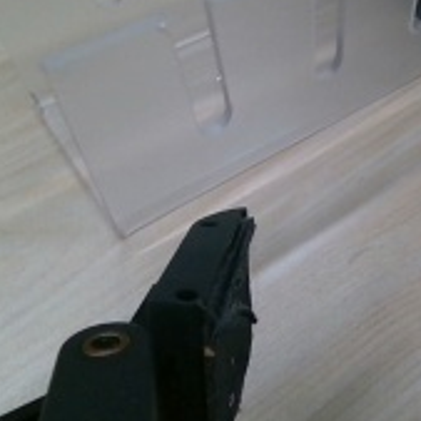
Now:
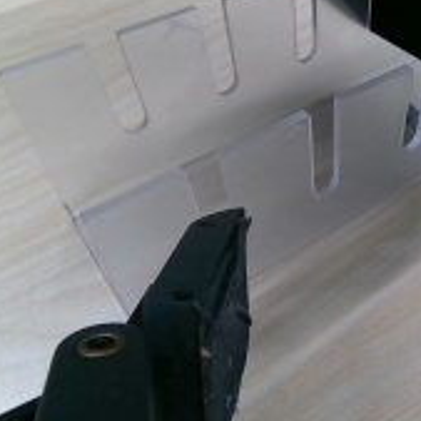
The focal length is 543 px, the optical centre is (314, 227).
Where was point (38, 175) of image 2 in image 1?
[0, 62]
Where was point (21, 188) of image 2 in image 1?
out of view
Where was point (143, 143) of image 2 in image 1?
[117, 19]
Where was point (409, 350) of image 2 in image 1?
[416, 249]
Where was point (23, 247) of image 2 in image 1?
out of view
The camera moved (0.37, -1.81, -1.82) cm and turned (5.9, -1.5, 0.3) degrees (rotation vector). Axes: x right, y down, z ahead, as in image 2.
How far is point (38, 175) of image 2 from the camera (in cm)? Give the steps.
Match in image 1: (0, 62)
Lens distortion: small
Corrected for the turn = (0, 62) rotated by (-5.9, 1.5, -0.3) degrees = (26, 125)
Shift in y = 125 − 175 = -50 px
Pixels from centre = 125 − 227 = -102 px
Depth = (focal length × move down − pixels from centre × move ahead) / shift = (543 × (-1.81) − (-102) × (-1.82)) / (-50) = (-982.83 − 185.64) / (-50) = -1168.47 / (-50) = 23.4 cm
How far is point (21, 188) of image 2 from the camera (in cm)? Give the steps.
Match in image 1: out of view, so can't triangulate
Depth ≈ 22.0 cm
